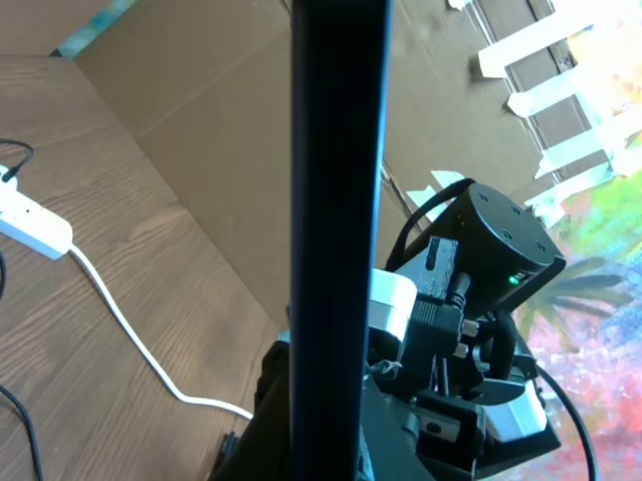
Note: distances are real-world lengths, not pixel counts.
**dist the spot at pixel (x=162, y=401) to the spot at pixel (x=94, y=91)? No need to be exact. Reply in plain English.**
About 678 mm.

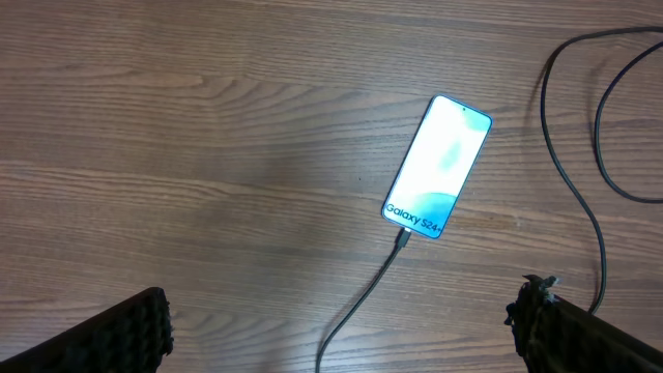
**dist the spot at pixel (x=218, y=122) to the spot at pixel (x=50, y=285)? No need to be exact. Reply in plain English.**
About 287 mm.

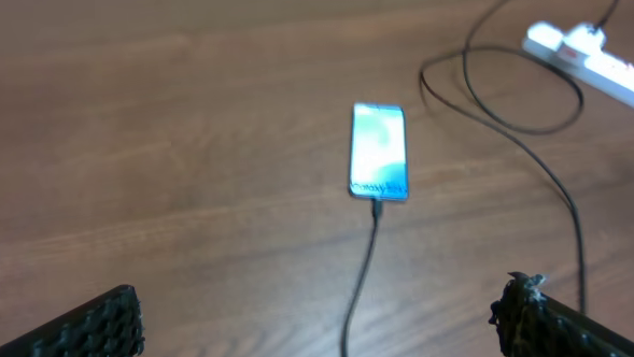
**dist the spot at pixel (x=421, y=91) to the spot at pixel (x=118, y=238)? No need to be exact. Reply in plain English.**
About 479 mm.

